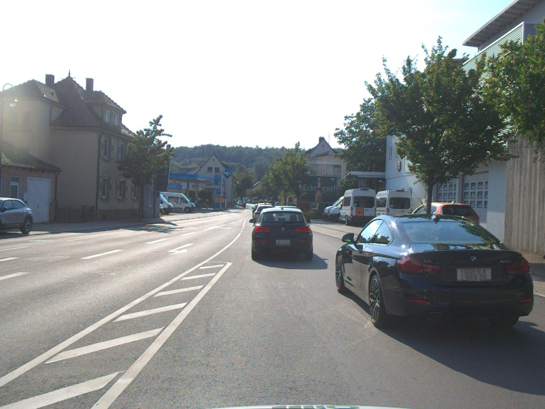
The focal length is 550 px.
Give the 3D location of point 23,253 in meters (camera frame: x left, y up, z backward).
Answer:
(7.43, -1.38, -16.62)

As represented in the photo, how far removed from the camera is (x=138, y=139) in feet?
141

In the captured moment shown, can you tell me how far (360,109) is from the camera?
5885 cm

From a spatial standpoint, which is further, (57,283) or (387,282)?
(57,283)

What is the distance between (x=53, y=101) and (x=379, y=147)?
29.4 m

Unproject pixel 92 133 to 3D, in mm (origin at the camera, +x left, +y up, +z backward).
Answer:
(13126, 4910, -40364)

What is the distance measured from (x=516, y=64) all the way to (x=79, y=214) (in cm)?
3466

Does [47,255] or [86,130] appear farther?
[86,130]

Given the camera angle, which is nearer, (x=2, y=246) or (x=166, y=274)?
(x=166, y=274)

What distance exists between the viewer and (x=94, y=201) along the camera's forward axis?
4036 cm

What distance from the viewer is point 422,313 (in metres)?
5.89

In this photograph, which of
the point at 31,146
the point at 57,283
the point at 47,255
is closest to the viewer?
the point at 57,283

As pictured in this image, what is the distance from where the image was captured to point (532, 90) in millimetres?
11106

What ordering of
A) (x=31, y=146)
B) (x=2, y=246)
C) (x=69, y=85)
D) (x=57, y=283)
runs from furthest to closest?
(x=69, y=85)
(x=31, y=146)
(x=2, y=246)
(x=57, y=283)

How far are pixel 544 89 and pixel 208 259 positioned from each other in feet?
30.9

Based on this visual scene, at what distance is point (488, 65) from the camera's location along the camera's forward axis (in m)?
12.8

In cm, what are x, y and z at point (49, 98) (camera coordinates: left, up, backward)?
(1598, 722, -3985)

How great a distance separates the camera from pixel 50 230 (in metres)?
28.8

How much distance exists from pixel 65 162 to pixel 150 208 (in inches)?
490

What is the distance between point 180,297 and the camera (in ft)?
29.8

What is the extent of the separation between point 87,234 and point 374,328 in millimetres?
22612

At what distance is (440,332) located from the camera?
5729 mm

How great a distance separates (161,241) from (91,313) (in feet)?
49.9
